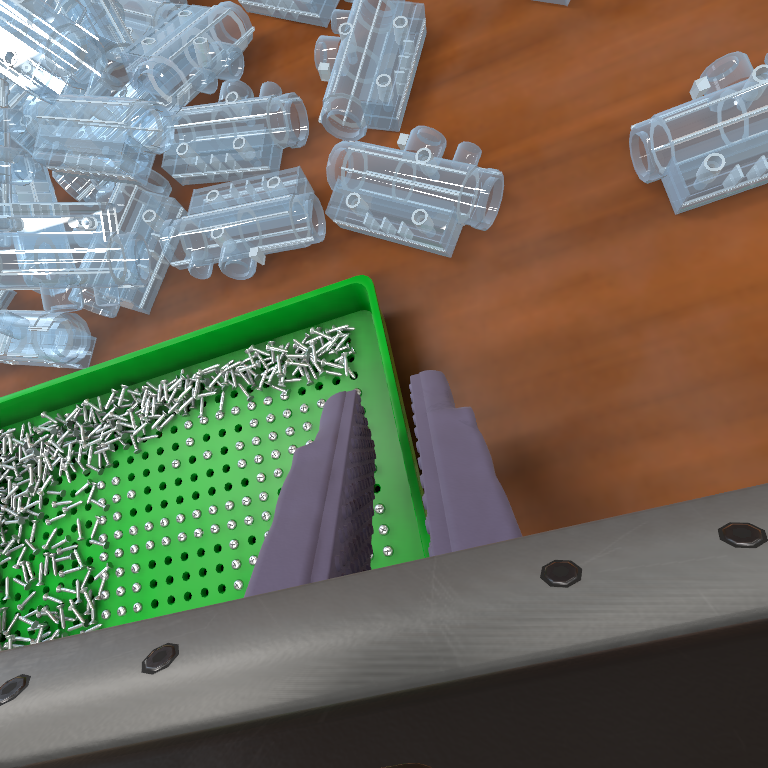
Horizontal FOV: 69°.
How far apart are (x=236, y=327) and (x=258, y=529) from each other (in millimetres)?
88

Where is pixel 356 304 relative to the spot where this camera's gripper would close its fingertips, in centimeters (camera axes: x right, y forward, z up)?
(-1.5, 5.9, 4.5)

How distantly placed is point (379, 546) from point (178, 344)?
12.6cm

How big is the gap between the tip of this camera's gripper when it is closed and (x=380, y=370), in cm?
5.6

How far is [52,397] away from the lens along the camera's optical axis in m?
0.27

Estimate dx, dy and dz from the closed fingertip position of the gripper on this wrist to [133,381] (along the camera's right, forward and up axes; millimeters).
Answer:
(-125, 86, 11)

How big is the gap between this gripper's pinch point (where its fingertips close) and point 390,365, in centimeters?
3.6

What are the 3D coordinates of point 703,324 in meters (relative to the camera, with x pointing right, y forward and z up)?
(0.125, 0.216, 0.023)

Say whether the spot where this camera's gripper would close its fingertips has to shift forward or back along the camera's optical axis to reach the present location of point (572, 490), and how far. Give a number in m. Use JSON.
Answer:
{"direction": "forward", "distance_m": 0.029}

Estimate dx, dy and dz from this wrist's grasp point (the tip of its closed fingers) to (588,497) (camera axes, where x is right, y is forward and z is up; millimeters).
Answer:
(75, 27, -33)

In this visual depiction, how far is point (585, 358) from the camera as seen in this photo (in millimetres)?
226

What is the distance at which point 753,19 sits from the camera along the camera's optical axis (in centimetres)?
24.3

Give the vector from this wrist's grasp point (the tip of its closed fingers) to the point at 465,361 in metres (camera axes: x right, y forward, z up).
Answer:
(0.033, 0.055, 0.020)

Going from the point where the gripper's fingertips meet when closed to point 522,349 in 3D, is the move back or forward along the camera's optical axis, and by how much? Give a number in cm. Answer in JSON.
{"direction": "forward", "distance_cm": 4.9}

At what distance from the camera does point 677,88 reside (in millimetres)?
245

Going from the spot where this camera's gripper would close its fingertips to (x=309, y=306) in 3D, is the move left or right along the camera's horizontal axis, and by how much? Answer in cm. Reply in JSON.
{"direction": "left", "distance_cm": 3.5}

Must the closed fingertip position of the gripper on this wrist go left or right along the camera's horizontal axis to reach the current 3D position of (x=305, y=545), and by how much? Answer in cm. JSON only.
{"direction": "left", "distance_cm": 1.7}

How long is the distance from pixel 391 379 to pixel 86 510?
16.4cm

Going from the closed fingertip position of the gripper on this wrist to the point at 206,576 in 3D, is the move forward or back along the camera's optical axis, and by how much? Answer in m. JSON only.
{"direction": "forward", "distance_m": 0.051}

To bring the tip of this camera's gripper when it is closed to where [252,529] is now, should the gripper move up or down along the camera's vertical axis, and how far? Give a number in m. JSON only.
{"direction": "down", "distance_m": 0.052}
